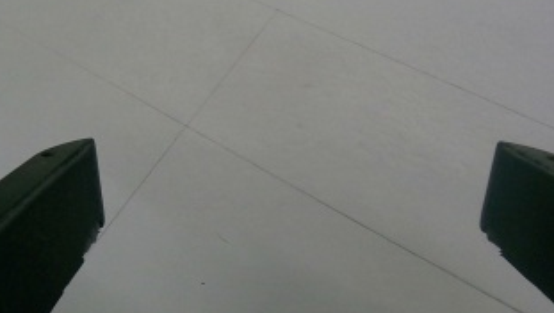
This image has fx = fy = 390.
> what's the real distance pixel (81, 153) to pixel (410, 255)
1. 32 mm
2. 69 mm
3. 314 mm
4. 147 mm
4.
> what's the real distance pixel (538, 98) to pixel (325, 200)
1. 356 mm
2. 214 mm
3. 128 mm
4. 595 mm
3.
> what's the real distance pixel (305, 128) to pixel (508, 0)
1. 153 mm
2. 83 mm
1.
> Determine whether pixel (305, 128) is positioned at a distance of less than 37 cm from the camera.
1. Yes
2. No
1.
